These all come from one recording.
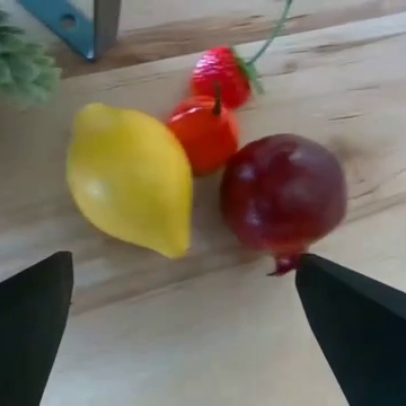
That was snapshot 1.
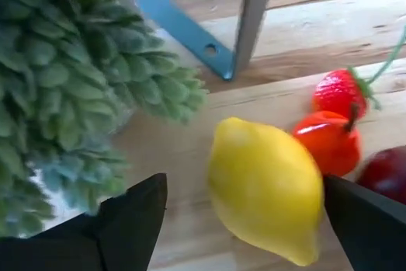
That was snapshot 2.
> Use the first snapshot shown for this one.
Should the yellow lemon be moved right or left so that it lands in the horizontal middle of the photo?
right
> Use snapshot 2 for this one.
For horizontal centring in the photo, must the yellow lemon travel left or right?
left
